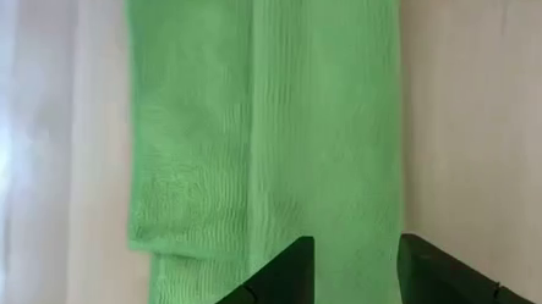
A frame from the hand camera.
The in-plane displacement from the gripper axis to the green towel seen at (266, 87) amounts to 1.3 inches left and 1.5 inches up.
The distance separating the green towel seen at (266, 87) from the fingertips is 3.7 inches.
